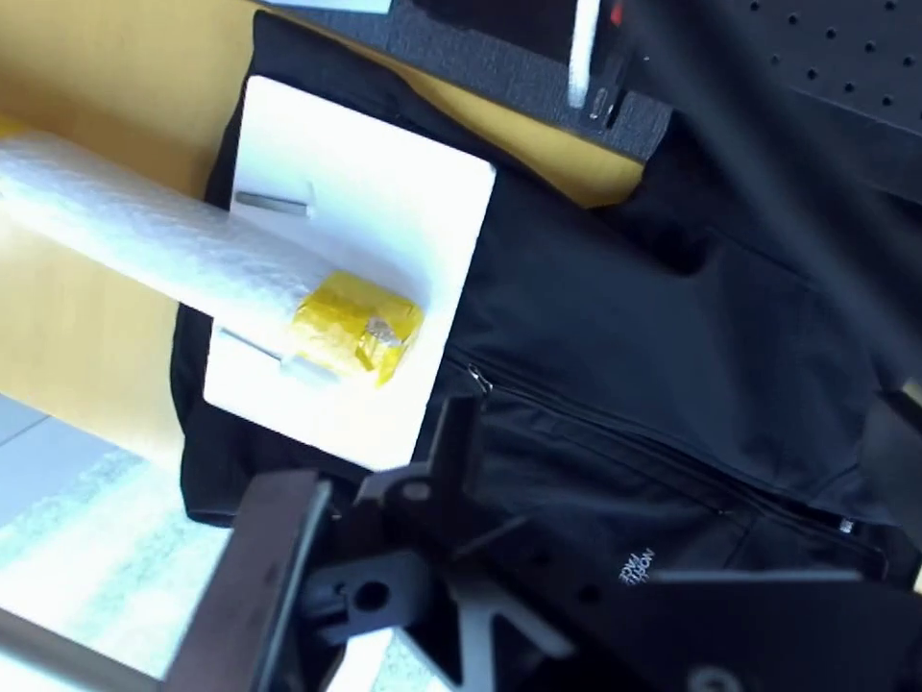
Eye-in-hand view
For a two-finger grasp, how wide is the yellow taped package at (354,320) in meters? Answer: About 0.079 m.
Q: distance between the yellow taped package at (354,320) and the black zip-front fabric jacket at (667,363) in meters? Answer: Looks like 0.236 m.
